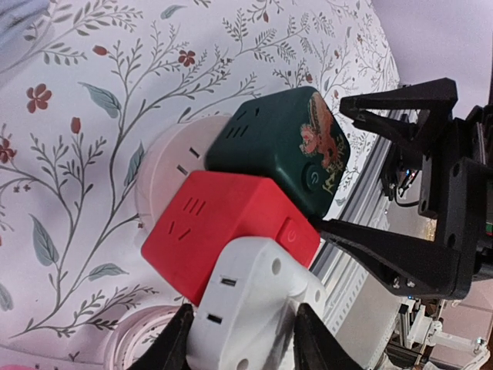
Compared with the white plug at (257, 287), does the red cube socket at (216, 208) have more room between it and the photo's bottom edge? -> Yes.
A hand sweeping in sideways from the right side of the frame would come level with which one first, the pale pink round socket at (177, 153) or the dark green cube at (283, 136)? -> The dark green cube.
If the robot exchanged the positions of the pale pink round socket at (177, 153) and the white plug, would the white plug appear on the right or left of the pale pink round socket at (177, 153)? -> Left.
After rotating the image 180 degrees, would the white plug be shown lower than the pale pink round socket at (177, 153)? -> No.
